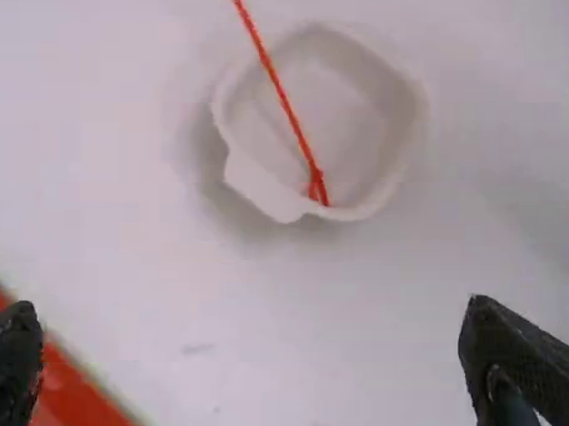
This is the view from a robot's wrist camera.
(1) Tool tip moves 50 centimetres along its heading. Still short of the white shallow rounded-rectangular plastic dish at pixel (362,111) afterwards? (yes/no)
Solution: No
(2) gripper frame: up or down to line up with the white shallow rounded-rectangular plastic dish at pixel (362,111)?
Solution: Down
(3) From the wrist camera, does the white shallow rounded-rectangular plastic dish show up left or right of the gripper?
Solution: Right
